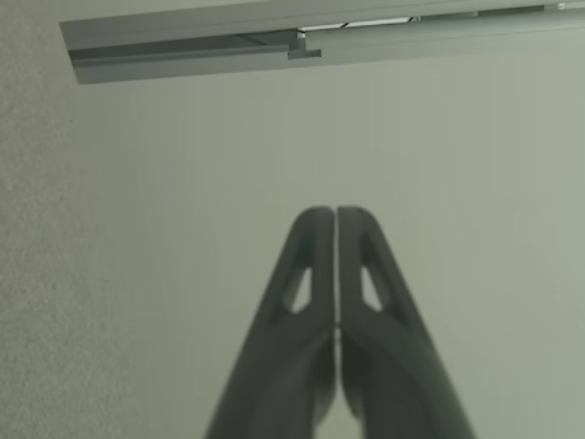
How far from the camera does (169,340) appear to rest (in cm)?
87.7

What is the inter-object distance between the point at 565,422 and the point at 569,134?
0.466 meters

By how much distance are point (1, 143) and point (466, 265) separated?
24.78 inches

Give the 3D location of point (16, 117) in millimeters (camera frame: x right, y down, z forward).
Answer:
(-124, -47, 304)

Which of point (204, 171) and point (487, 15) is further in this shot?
point (204, 171)

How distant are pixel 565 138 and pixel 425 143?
0.161 m

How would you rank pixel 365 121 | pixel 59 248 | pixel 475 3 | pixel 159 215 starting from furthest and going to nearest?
pixel 159 215 > pixel 365 121 > pixel 475 3 > pixel 59 248

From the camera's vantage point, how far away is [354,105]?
2.312 feet

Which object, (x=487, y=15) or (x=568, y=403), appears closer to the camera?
(x=487, y=15)

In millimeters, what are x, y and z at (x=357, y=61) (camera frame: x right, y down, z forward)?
(71, -169, 681)

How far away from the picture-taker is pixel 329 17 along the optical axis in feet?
2.140

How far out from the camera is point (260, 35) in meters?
0.674

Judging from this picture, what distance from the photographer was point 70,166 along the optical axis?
365 millimetres

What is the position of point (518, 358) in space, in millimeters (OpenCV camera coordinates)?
(311, 190, 882)

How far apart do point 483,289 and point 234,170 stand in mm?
351

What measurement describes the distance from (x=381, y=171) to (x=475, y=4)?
212 mm

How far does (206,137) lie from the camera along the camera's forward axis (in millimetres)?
732

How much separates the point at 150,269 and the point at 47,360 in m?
0.520

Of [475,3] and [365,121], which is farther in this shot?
[365,121]

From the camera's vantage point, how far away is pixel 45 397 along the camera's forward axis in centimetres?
30.5

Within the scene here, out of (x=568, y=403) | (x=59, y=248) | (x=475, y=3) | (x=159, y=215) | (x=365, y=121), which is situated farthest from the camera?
(x=568, y=403)

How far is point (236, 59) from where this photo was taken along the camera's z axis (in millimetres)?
685

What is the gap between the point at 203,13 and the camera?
2.146 ft
